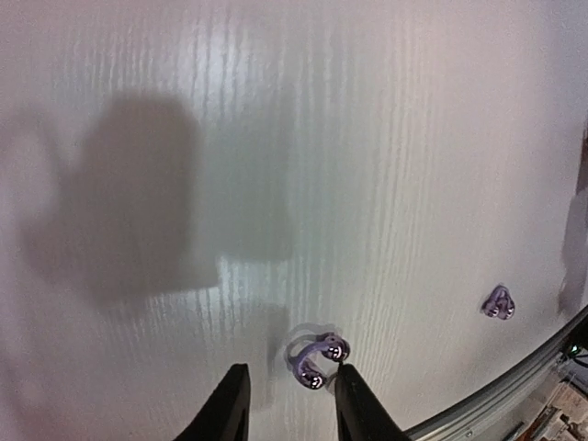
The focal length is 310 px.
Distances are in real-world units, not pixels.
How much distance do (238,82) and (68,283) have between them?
0.326 ft

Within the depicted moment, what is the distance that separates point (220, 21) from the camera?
90 mm

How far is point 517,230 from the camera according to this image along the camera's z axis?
0.610 ft

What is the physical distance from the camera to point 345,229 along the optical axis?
0.132m

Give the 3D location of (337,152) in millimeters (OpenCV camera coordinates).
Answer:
(18, -25, 119)

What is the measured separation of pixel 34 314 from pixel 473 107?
0.229 meters

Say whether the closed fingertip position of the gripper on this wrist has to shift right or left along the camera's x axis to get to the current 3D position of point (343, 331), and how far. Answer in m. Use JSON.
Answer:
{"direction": "right", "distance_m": 0.026}

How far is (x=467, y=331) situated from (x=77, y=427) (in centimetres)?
26.9

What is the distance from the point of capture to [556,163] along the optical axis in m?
0.185

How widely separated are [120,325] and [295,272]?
7.8cm

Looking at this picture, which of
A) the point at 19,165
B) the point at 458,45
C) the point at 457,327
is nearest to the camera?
the point at 19,165

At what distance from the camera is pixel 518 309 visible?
23.1cm

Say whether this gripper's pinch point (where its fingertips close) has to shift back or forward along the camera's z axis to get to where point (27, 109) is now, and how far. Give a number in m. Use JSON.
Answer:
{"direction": "back", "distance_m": 0.017}

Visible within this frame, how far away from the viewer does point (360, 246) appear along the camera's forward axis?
13.8 centimetres

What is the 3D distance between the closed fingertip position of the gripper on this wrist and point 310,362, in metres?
0.062

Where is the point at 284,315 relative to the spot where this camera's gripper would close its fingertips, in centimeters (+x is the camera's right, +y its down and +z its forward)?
(-0.3, -0.8, 4.3)

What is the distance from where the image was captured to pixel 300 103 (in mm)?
108

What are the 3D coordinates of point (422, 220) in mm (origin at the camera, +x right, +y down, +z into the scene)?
(65, 3, 146)

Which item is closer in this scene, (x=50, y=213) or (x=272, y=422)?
(x=50, y=213)

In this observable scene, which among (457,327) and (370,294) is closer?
(370,294)

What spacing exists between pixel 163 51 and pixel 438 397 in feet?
1.022

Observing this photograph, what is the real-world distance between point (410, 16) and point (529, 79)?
108 millimetres

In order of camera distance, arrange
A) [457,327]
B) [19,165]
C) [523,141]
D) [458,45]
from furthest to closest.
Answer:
[457,327] > [523,141] > [458,45] > [19,165]

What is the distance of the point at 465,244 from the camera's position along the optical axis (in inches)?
6.52

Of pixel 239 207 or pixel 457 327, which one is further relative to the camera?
pixel 457 327

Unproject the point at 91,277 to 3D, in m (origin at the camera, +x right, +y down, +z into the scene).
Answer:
(-0.076, 0.023, 0.101)

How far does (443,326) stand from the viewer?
185mm
